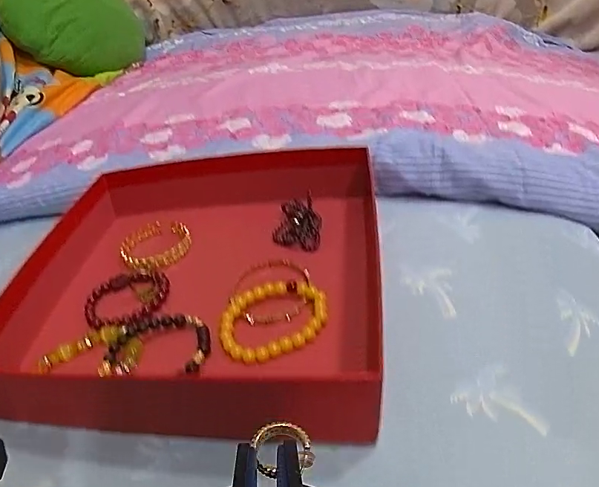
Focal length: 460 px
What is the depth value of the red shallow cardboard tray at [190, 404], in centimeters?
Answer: ~19.2 cm
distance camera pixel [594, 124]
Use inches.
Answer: ~18.6 in
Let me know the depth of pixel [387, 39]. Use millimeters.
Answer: ~857 mm
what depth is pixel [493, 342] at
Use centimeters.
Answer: ~24.5 cm
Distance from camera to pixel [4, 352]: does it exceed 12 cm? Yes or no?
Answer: Yes
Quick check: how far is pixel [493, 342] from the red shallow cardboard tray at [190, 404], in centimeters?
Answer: ~17.1 cm
